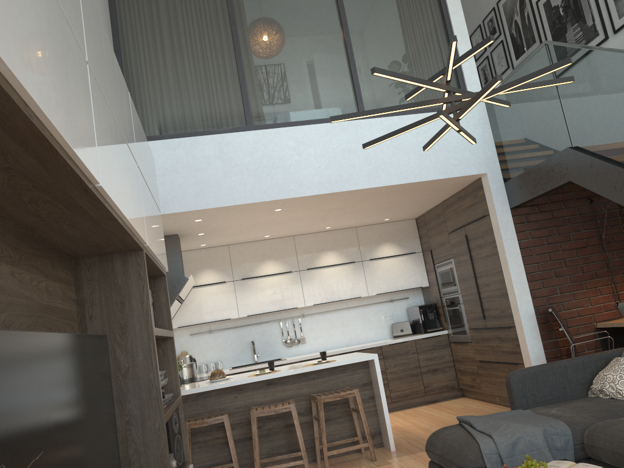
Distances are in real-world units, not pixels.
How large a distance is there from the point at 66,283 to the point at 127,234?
0.42m

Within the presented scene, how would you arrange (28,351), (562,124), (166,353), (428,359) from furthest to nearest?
(428,359), (562,124), (166,353), (28,351)

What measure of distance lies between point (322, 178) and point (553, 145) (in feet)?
6.79

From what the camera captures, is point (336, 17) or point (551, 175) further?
point (336, 17)

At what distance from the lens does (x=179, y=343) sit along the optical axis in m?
6.96

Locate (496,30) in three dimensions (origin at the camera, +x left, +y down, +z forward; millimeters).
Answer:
(-2495, -2749, 7289)

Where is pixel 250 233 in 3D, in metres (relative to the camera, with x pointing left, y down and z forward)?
(0.74, 0.00, 6.49)

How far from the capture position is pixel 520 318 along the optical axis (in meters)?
5.23

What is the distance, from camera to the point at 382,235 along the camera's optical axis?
24.1 feet

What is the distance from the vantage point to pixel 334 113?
5.37m

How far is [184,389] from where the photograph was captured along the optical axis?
4.66 meters

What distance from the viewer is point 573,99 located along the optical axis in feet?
14.3

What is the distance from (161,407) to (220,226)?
3.56 meters

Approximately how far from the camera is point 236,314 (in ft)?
22.4

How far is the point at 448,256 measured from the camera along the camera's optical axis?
6.60 m

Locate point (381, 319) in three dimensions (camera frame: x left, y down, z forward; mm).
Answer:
(-953, 1180, 7445)

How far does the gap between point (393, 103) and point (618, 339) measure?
3223mm

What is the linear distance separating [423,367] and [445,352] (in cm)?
36

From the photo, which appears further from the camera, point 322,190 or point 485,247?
point 485,247

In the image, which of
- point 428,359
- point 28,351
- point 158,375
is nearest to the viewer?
point 28,351

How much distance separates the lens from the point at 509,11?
22.8 feet

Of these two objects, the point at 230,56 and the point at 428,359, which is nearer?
the point at 230,56

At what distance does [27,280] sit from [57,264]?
1.29ft
